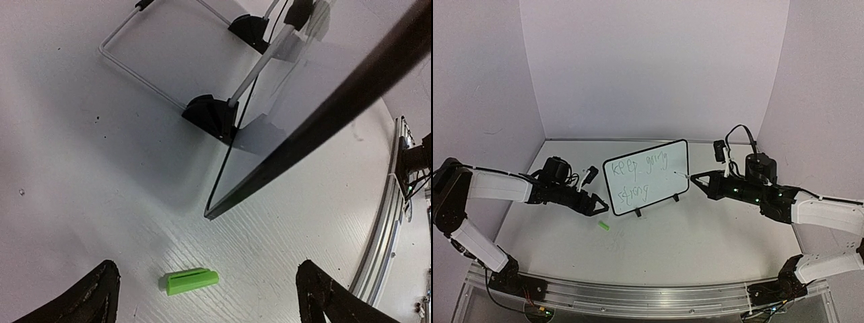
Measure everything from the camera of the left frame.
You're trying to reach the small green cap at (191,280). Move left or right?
Left.
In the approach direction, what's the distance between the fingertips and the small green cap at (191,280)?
Approx. 3.7 cm.
